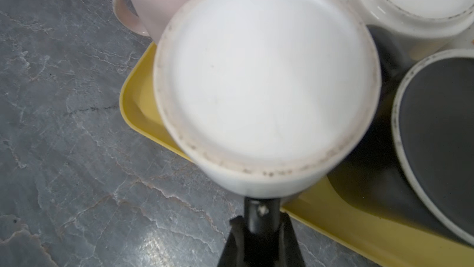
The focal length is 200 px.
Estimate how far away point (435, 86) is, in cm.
8.1
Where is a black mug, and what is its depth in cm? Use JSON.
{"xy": [453, 140], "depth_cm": 7.7}
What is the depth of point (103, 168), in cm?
17.7
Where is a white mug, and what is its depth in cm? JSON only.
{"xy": [267, 71], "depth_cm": 6.2}
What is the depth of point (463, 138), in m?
0.077
